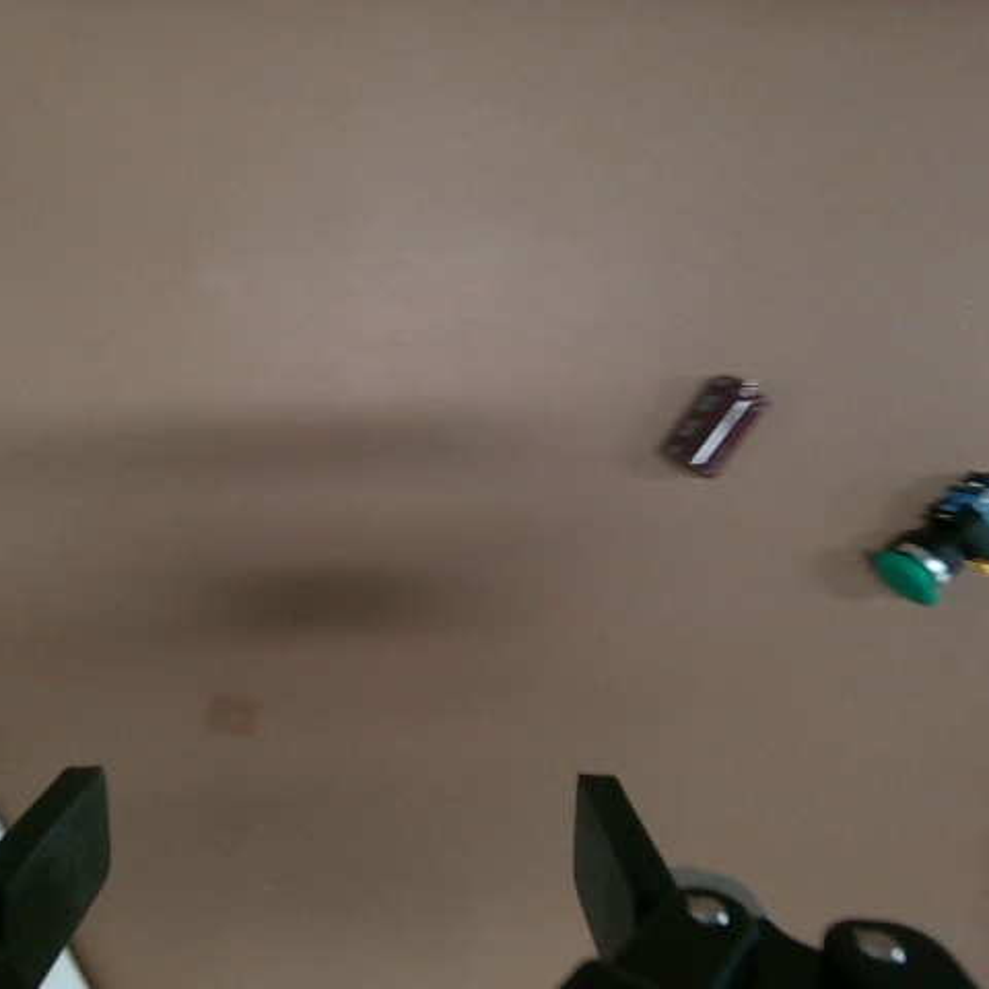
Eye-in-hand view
> I need the offset from my fingertips to the green-capped button at (942, 549) along my own left/right, up/down and forward/back axes.
right 12.2in, up 0.0in and forward 10.5in
